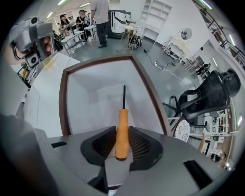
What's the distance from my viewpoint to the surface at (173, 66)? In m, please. 1.466 metres
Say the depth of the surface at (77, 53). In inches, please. 46.1 inches
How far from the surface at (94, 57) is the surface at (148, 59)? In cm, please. 140.0 centimetres
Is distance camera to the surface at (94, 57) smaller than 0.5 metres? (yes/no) no
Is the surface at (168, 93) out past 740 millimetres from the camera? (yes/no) yes
